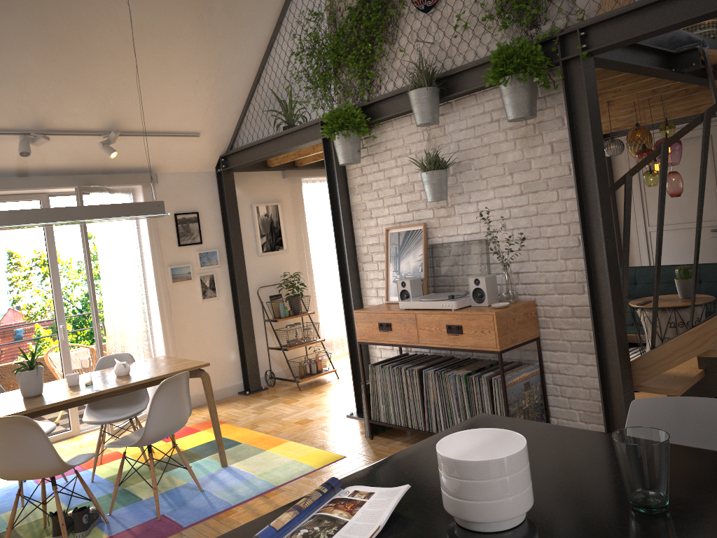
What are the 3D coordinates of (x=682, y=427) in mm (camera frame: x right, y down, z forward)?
(1034, 591, 1982)

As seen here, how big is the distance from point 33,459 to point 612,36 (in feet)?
12.5

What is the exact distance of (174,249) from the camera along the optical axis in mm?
6236

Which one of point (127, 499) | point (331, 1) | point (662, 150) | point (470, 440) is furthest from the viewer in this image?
point (331, 1)

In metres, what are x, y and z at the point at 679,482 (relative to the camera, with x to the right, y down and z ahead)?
(0.67, 0.50, 1.29)

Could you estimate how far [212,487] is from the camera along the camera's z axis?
398cm

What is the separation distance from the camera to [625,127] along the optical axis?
7.61 m

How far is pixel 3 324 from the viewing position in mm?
5410

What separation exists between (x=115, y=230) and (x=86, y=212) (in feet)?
5.63

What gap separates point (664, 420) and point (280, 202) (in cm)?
555

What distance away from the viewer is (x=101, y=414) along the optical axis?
182 inches

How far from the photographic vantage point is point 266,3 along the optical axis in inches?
212

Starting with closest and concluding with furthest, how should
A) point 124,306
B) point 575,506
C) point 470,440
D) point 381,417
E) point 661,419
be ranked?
point 575,506
point 470,440
point 661,419
point 381,417
point 124,306

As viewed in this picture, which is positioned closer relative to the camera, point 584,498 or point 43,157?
point 584,498

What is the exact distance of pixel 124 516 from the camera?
371 centimetres

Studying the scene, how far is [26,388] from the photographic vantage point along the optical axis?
12.7 ft

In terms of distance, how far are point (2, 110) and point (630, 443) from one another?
507cm

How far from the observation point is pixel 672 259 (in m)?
7.85

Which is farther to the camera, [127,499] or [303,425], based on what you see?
[303,425]

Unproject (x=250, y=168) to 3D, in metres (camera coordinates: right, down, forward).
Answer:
(-1.18, -0.81, 6.76)

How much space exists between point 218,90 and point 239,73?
0.25 m

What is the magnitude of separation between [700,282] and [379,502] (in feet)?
19.8
